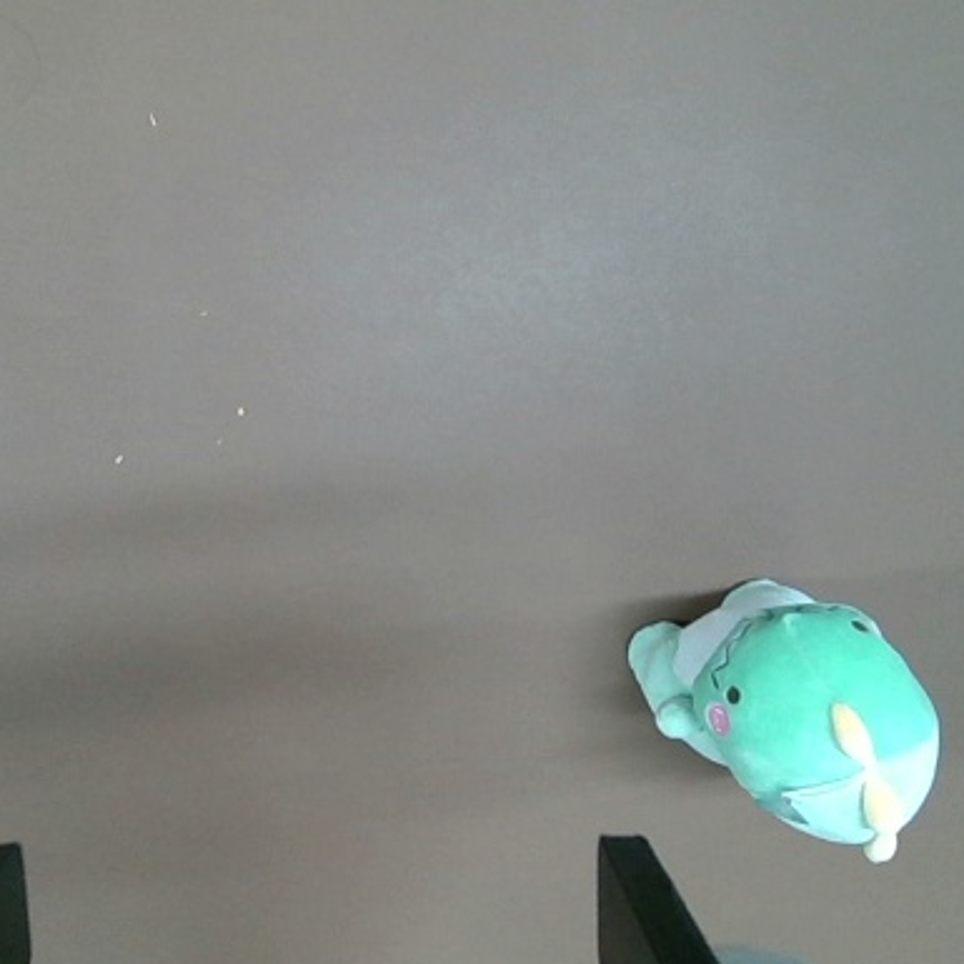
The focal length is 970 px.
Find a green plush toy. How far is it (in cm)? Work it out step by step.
Location: (784, 687)
Opposite edges: (740, 782), (849, 608)
Size in pixels = √((849 - 740)² + (782 - 608)²) = 205 px
Physical size ≈ 9.7 cm
Distance from the camera = focal length × physical size / size in pixels = 970 × 9.7 / 205 = 45.9 cm
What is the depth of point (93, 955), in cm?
64.9
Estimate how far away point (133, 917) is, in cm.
64.4
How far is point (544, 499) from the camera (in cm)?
59.9
